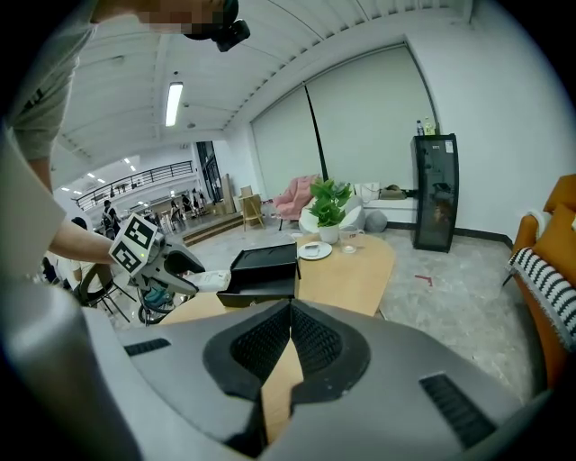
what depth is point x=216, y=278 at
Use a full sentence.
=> The picture puts point x=216, y=278 at a depth of 0.9 feet.
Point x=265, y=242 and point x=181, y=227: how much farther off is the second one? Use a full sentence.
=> Point x=181, y=227 is more remote from the camera than point x=265, y=242 by 6.6 feet.
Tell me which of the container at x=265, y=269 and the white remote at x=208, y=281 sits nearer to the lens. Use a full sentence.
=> Of the white remote at x=208, y=281 and the container at x=265, y=269, the one nearer the lens is the white remote.
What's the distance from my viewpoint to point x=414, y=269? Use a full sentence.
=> The z-distance from the camera to point x=414, y=269 is 2.8 feet.
